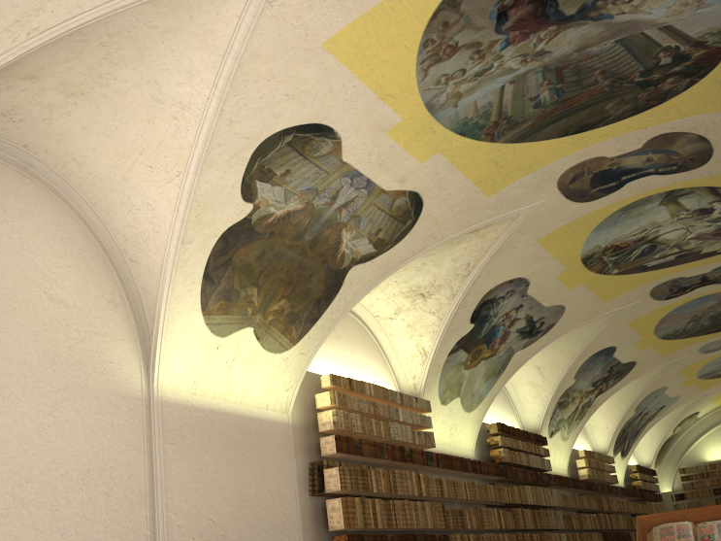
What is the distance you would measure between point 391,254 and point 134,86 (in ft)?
19.0

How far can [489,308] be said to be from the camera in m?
17.6

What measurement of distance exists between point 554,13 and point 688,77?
269cm

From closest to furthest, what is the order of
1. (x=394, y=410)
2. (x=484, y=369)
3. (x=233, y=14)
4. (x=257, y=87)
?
(x=233, y=14) → (x=257, y=87) → (x=394, y=410) → (x=484, y=369)

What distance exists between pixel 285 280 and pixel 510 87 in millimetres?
4080

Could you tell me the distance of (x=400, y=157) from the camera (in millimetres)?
12011

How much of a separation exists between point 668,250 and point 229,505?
1148cm

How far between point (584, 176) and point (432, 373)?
17.1 feet

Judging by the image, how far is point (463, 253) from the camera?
15646 millimetres

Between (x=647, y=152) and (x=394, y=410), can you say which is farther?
(x=394, y=410)

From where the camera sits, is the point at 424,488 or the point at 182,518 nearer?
the point at 182,518

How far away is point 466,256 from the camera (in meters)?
15.7

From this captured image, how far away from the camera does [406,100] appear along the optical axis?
10971 mm

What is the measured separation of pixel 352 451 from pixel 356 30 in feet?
22.6

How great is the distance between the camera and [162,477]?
1033cm

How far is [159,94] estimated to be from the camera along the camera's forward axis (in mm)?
9342

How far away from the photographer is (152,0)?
8.11 meters

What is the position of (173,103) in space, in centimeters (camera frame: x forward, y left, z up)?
(944, 207, 185)

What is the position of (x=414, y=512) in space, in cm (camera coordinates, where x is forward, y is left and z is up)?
(1511, -95, -423)

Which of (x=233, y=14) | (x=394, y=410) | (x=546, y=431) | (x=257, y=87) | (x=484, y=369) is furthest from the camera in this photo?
(x=546, y=431)

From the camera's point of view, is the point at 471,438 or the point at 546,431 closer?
the point at 471,438

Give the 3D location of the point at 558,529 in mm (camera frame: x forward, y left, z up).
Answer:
(22929, -5205, -6830)

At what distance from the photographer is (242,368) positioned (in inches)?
481
